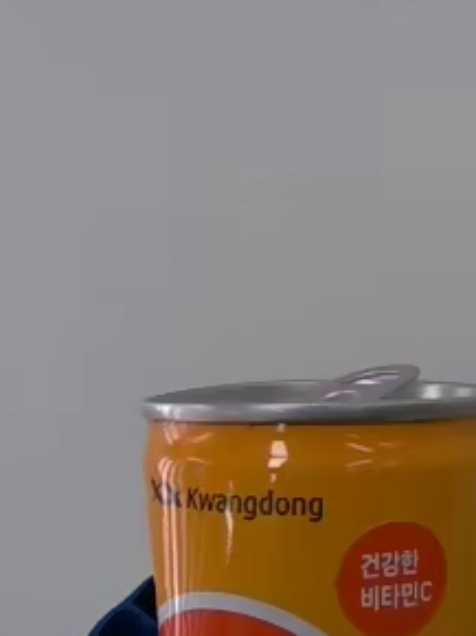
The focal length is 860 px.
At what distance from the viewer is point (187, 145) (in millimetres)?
243

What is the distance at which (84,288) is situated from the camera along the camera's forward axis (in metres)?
0.27

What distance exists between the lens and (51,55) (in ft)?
0.83

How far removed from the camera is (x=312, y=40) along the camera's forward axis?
224 mm

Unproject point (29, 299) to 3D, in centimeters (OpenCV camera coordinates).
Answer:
(-6.3, -0.6, 27.3)

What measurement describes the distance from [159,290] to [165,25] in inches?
2.94

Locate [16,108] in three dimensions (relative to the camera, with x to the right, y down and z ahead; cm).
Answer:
(-6.5, -6.2, 26.2)

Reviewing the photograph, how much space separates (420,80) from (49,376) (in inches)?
5.72

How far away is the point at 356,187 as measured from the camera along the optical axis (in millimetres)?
229

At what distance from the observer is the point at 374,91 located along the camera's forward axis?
220 mm

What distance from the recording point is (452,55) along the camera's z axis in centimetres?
21.2

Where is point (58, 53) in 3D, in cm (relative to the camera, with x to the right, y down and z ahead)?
(-5.1, -7.6, 25.3)

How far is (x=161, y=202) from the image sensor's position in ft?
0.82

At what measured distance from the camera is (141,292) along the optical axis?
0.848ft
